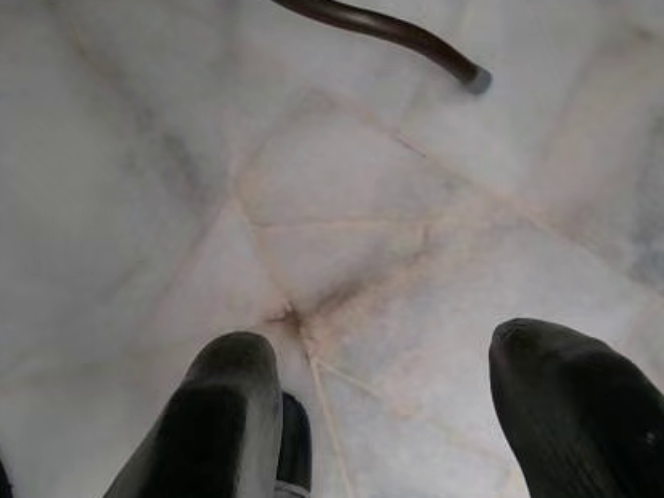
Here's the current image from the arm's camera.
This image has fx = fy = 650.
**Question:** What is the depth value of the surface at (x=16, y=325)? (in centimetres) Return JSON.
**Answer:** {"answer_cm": 64}

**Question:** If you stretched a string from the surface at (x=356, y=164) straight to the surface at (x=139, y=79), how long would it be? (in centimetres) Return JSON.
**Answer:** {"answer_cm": 25}

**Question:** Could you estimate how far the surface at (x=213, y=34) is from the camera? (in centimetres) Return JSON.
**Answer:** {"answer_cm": 71}

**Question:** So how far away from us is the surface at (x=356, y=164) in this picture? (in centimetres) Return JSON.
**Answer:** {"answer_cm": 68}

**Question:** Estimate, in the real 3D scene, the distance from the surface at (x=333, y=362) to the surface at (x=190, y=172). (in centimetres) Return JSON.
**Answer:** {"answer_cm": 24}

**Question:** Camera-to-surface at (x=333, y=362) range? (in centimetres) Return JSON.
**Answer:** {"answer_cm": 64}

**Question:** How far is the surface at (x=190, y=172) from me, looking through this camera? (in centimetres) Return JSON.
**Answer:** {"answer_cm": 68}

